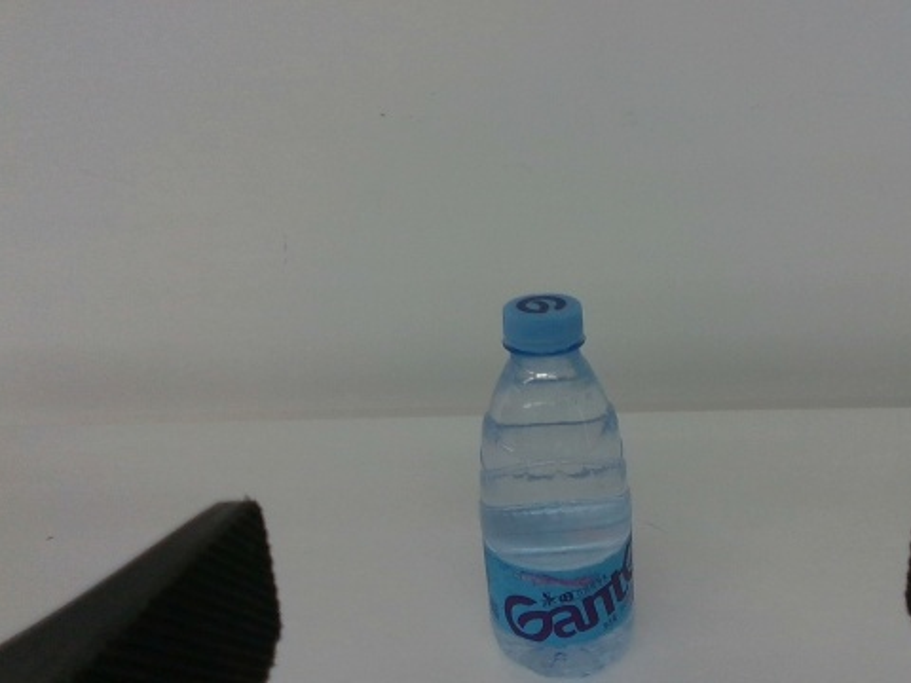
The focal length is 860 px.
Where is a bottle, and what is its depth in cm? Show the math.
Location: (555, 486)
Edges: (481, 489), (625, 481)
Span in the image = sqrt((625 - 481)^2 + (489 - 481)^2) = 144 px
Physical span ≈ 5.8 cm
Distance = focal length * physical span / span in the image = 860 * 5.8 / 144 = 34.6 cm
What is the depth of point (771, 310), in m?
0.636
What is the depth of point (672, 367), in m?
0.657
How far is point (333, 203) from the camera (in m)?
0.610
